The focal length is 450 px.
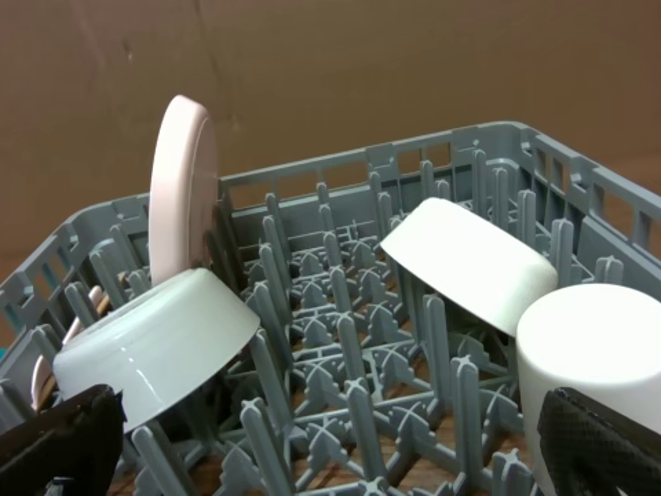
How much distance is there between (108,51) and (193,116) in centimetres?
30.2

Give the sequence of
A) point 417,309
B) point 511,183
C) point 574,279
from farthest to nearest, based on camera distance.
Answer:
point 511,183
point 574,279
point 417,309

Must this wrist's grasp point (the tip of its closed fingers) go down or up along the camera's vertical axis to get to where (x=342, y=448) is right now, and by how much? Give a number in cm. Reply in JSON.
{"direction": "down", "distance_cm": 9.1}

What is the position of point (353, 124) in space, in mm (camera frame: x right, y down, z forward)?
(30, -160, 580)

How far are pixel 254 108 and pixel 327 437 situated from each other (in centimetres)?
42.9

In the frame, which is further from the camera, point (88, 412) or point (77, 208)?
point (77, 208)

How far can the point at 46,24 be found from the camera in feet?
1.76

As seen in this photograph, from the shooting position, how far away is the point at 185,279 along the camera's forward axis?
0.855 feet

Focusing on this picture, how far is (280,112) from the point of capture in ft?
1.89

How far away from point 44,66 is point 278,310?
0.46 meters

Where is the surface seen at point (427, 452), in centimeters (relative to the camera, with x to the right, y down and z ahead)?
(5.9, 12.5, 27.2)

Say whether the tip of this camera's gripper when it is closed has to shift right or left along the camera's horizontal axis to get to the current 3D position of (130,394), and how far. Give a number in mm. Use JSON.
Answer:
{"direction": "left", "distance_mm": 95}

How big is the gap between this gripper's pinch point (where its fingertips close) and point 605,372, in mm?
118

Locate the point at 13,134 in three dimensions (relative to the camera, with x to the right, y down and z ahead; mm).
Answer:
(-436, -156, 608)

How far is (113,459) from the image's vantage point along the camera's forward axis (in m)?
0.09

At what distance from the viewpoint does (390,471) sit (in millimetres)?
261

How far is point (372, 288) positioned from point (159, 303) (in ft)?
0.74

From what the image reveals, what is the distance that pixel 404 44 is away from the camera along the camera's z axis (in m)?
0.53

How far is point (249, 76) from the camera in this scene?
55.4cm

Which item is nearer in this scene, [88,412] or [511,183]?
[88,412]

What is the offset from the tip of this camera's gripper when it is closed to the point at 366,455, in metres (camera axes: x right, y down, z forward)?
(0.019, 0.075, 0.140)

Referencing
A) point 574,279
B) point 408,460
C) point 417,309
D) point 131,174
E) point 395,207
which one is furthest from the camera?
point 131,174

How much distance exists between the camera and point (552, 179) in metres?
0.40

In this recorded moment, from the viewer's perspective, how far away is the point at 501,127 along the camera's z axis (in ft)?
1.47

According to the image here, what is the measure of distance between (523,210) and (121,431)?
1.180ft

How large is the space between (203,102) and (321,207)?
23.3cm
